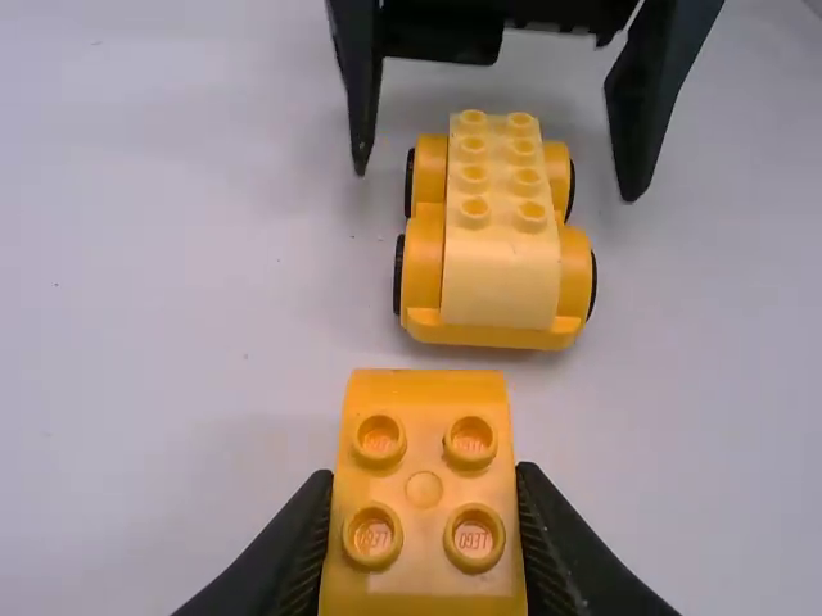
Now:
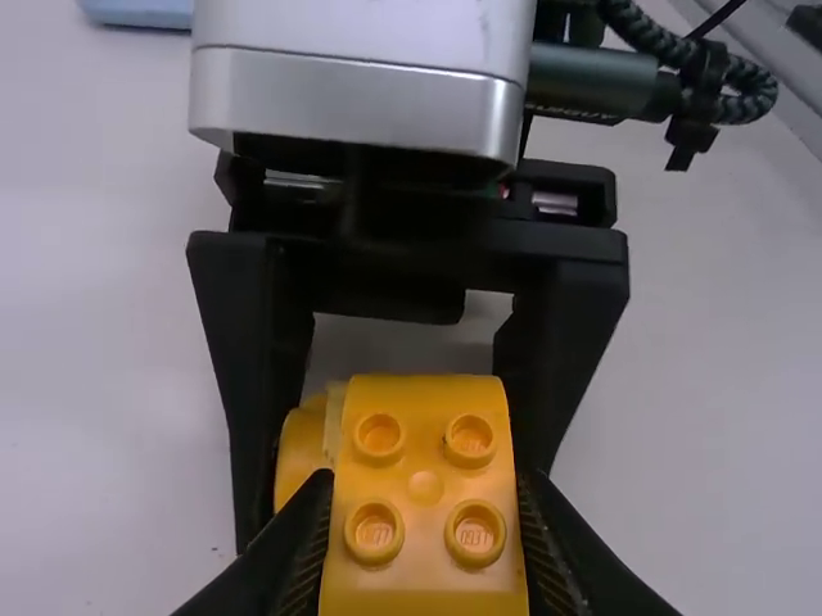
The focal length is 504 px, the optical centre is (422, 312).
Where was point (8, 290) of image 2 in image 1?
[176, 110]
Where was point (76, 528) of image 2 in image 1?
[261, 232]
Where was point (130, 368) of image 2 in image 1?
[276, 153]
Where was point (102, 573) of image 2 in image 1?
[284, 253]
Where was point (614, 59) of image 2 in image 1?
moved
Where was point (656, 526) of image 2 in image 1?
[676, 244]
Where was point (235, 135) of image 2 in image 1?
moved
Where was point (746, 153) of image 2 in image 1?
[766, 26]
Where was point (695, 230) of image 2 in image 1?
[714, 78]
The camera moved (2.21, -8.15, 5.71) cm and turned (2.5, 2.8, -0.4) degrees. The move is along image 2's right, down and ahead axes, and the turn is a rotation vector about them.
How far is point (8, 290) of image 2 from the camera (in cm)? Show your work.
In image 1: (176, 110)
Lens distortion: small
Without the rotation = (176, 110) rotated by (-2.5, -2.8, 0.4) degrees = (151, 129)
Shift in y = 129 - 290 = -161 px
Pixels from centre = 129 - 312 = -183 px
Depth = (focal length × move down - pixels from centre × move ahead) / shift = (504 × (-8.15) - (-183) × 5.71) / (-161) = (-4107.6 - (-1044.93)) / (-161) = -3062.67 / (-161) = 19.0 cm
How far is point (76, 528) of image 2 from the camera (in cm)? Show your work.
In image 1: (261, 232)
Lens distortion: small
Without the rotation = (261, 232) rotated by (-2.5, -2.8, 0.4) degrees = (235, 252)
Shift in y = 252 - 528 = -276 px
Pixels from centre = 252 - 312 = -60 px
Depth = (focal length × move down - pixels from centre × move ahead) / shift = (504 × (-8.15) - (-60) × 5.71) / (-276) = (-4107.6 - (-342.6)) / (-276) = -3765 / (-276) = 13.6 cm
